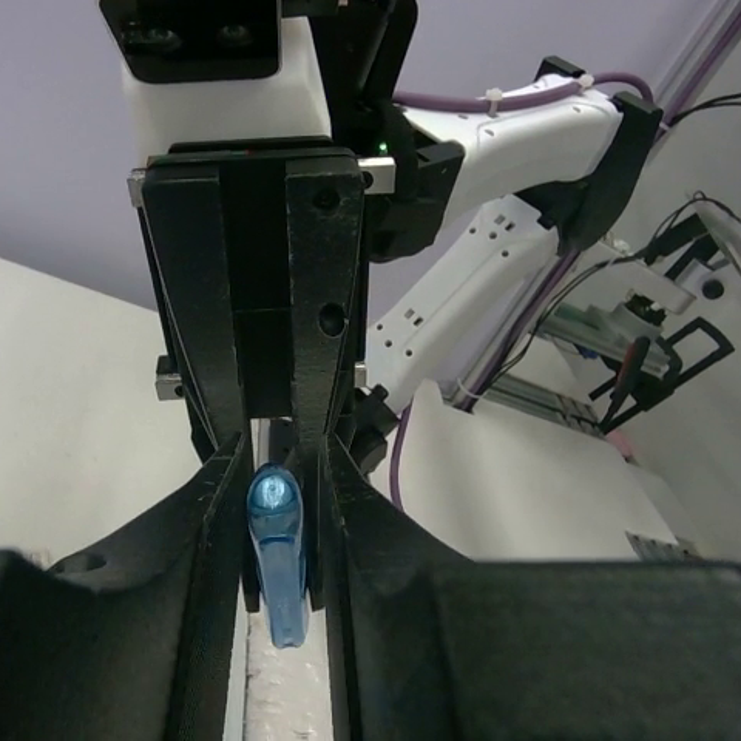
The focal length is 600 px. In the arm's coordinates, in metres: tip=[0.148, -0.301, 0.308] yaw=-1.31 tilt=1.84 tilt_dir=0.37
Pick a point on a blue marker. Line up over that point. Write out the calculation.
Blue marker: at (275, 510)
Where the gripper would land: (266, 496)
Error right in the image ≈ 0.004 m
Error up in the image ≈ -0.002 m
Image right, in the arm's axes = (cos(yaw), sin(yaw)) = (cos(-1.31), sin(-1.31)) = (0.258, -0.966)
Image up, in the arm's axes = (-sin(yaw), cos(yaw)) = (0.966, 0.258)
Move = error right × image right + error up × image up = 0.004 × (0.258, -0.966) + (-0.002) × (0.966, 0.258) = (-0.001, -0.004) m
Goal = tip + move = (0.148, -0.301) + (-0.001, -0.004) = (0.147, -0.305) m
Length of the move = √((-0.001)² + (-0.004)²) = 0.004 m
Lined up before moving (within 0.02 m)? 0.004 < 0.02, so yes
